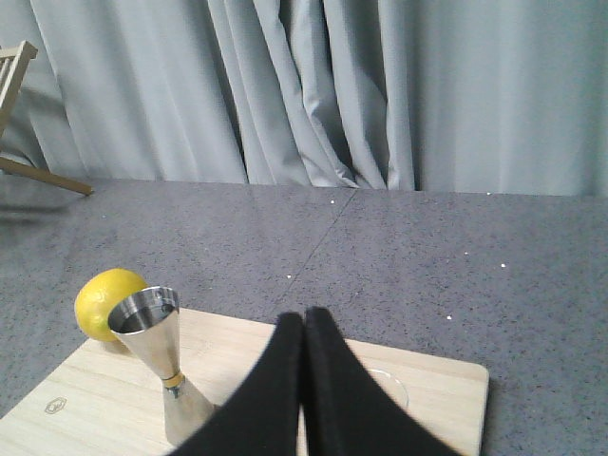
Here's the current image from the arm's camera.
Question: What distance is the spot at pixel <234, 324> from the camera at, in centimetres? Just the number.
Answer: 45.6

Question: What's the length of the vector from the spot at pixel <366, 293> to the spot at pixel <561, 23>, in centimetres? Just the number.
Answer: 36.0

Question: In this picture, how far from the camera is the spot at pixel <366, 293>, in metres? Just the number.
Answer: 0.494

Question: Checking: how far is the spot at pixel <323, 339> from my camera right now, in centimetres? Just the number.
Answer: 9.6

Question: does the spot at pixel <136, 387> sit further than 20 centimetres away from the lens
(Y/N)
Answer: Y

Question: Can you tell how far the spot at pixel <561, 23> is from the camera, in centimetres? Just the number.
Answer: 50.8

